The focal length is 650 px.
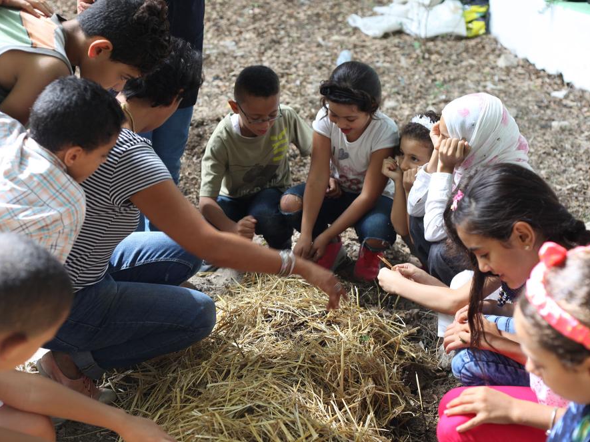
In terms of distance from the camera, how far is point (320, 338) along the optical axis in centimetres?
321

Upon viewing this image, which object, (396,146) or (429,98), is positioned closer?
(396,146)

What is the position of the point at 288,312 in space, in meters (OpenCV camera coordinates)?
(-0.04, 0.48, 3.41)

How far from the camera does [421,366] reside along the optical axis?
3.23 m

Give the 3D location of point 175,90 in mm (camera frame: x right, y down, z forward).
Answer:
(-529, -578, 2863)

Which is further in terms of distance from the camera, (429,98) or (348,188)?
(429,98)

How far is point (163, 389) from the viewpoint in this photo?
9.47 feet

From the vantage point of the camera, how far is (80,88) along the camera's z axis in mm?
2193

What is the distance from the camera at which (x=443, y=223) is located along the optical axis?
326 cm

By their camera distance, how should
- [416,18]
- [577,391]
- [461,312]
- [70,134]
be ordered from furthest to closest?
1. [416,18]
2. [461,312]
3. [70,134]
4. [577,391]

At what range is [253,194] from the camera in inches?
163

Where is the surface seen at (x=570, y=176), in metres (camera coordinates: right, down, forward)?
(2.00, -0.33, 4.74)

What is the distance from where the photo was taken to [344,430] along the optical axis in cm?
265

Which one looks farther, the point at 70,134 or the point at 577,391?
the point at 70,134

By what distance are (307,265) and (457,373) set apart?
2.58ft

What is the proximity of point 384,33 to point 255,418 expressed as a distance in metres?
5.55

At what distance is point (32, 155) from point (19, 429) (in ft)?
3.00

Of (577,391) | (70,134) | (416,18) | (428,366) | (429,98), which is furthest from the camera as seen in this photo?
(416,18)

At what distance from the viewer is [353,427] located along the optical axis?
2.68 metres

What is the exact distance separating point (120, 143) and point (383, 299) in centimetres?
184

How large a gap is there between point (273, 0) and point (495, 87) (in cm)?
324

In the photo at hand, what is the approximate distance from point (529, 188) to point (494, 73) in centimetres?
442

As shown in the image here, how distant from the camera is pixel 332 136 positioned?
152 inches
